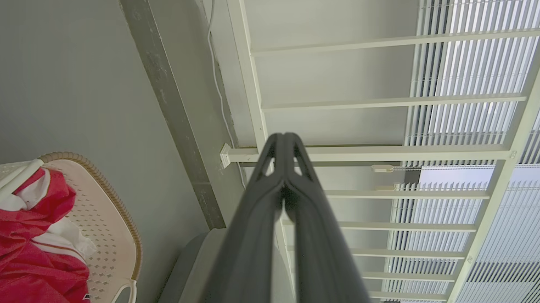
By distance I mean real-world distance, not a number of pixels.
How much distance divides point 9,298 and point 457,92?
43.08 inches

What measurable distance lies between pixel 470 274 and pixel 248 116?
1345 millimetres

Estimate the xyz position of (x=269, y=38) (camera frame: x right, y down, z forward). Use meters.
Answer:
(-0.002, -0.425, 0.974)

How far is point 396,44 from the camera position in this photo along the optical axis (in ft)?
2.294

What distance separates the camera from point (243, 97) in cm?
113.5

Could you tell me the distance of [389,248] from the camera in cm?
127.3

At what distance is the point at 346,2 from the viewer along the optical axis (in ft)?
2.815

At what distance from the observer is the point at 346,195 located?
3.547 feet

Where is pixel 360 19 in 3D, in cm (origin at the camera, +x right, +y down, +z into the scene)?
(31.4, -45.7, 88.5)

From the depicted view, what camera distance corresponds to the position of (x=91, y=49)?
0.544m

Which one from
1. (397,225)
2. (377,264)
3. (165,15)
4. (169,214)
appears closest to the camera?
(165,15)

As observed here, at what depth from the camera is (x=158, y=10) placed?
645 millimetres

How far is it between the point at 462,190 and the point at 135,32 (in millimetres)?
1229

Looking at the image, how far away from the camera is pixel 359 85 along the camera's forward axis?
1.006 m

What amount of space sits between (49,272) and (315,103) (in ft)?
2.422

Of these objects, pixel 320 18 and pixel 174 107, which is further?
pixel 320 18

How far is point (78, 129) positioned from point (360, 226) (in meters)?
1.077

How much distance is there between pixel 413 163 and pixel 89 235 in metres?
1.003

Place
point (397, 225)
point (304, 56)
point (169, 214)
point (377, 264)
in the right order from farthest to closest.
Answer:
point (377, 264)
point (397, 225)
point (304, 56)
point (169, 214)

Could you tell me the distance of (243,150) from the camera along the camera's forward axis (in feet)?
3.448

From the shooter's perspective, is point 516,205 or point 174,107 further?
point 516,205

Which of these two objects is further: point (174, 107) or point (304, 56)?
point (304, 56)

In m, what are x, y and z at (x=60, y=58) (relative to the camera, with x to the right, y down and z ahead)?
(-0.392, -0.173, 0.478)
